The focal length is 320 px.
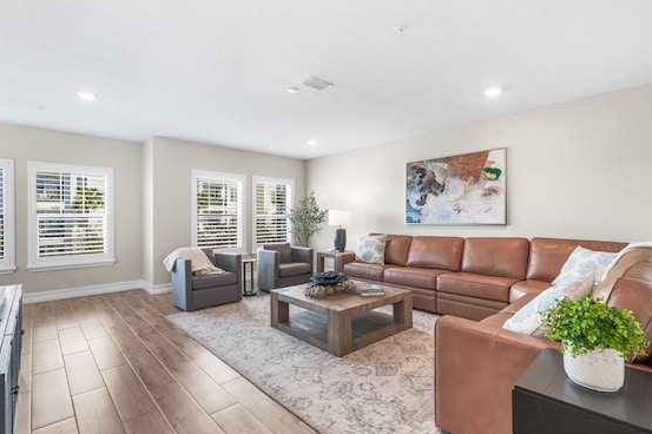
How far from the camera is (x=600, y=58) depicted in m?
2.69

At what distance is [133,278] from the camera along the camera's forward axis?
18.1 feet

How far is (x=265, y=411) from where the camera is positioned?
204 cm

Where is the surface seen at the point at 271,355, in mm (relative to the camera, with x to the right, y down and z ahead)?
(-483, 1238, 2836)

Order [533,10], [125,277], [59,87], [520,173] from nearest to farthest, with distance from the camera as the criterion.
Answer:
1. [533,10]
2. [59,87]
3. [520,173]
4. [125,277]

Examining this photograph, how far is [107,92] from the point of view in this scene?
3.36 metres

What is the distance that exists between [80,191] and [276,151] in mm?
3278

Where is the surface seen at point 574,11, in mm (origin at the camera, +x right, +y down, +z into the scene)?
(1614, -1333, 2066)

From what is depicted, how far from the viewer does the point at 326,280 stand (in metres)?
3.36

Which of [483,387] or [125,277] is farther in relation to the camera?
[125,277]

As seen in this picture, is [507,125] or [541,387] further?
[507,125]

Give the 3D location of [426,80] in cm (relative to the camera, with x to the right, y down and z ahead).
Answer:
(98, -132, 311)

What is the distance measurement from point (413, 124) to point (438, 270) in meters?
2.10

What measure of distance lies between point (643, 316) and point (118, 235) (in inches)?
247

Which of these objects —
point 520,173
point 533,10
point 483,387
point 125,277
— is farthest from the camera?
point 125,277

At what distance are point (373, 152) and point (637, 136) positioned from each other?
11.5ft

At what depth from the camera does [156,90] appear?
130 inches

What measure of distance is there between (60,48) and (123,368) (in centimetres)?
257

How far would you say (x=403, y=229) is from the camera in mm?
5372

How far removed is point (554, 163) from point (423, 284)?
2.17 meters

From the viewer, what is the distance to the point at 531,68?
288cm

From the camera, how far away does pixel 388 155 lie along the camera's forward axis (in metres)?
5.61

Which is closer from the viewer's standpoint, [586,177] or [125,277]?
[586,177]
